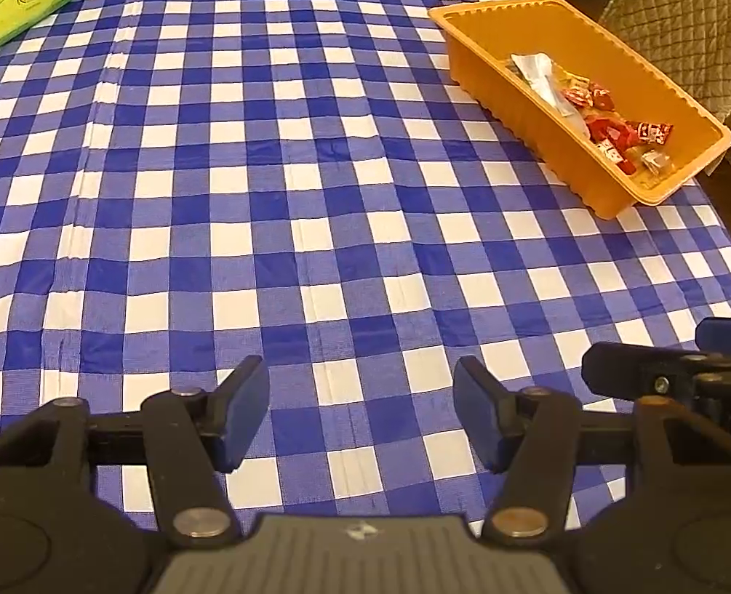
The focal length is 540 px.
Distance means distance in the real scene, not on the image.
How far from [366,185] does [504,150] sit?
0.14 metres

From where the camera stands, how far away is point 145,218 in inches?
14.15

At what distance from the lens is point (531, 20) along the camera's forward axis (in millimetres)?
535

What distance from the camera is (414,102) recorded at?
47.8 centimetres

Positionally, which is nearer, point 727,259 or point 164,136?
point 164,136

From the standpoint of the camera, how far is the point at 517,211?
0.42m

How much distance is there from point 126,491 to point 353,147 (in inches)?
12.06

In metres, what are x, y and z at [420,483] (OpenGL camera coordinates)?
(0.031, -0.105, -0.292)

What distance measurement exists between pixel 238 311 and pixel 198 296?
0.03 meters

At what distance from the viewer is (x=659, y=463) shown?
7.1 centimetres

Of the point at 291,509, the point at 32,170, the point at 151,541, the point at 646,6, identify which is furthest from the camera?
the point at 646,6

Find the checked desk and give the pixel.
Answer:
(260, 183)

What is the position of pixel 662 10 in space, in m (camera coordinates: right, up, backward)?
(0.618, 0.569, -0.878)

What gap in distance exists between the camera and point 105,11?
0.50 metres

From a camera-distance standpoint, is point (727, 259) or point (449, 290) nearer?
point (449, 290)

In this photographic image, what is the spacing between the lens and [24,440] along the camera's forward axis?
0.08 meters

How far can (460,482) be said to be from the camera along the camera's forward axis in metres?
0.29

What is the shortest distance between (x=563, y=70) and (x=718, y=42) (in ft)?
1.73
